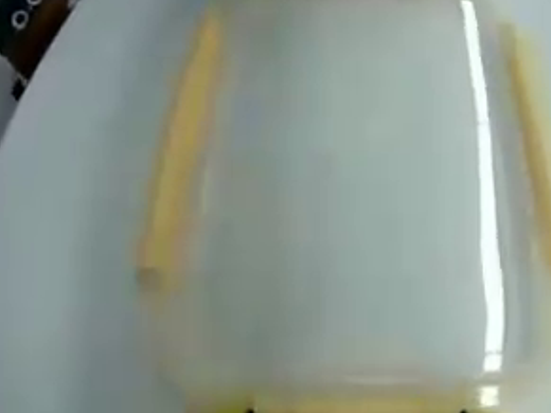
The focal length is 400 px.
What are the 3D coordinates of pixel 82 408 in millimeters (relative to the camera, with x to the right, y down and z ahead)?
(-82, 76, 132)

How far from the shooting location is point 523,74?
0.152 m

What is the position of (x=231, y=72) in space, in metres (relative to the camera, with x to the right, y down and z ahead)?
(-0.022, -0.061, 0.178)

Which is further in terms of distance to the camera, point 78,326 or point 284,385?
point 78,326

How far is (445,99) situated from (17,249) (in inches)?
8.22

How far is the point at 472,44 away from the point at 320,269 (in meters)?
0.128

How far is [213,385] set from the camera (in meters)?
0.126

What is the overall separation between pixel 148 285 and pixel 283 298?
0.053 meters

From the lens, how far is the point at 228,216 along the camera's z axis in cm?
14.9

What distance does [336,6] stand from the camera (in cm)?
18.6

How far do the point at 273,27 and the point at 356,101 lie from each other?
0.064 metres

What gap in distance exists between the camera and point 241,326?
0.132m

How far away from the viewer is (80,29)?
0.227 m

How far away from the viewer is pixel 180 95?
17.8cm

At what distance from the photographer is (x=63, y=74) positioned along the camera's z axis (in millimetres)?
210

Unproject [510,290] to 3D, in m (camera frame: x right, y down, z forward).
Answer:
(0.080, 0.028, 0.118)

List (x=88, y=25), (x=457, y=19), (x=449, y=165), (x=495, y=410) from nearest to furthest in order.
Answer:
(x=495, y=410) → (x=449, y=165) → (x=457, y=19) → (x=88, y=25)

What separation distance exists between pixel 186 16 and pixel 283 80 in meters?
0.083

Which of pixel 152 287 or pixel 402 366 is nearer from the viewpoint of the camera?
pixel 402 366

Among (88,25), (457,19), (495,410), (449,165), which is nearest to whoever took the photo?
(495,410)

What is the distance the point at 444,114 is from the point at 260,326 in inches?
4.29

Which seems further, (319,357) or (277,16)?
(277,16)

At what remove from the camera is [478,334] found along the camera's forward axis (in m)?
0.115
